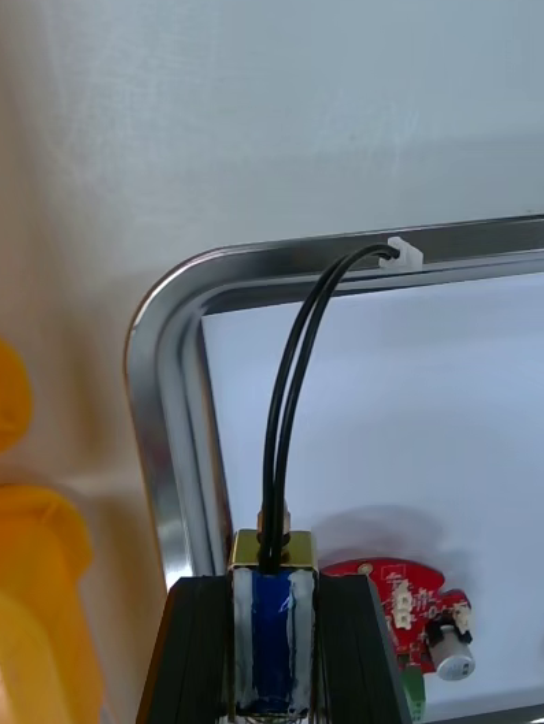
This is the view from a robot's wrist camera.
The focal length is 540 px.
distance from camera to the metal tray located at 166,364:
7.0 inches
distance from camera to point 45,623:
6.2 inches
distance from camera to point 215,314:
7.8 inches
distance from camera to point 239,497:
8.6 inches
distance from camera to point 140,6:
6.8 inches
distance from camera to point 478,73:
7.3 inches
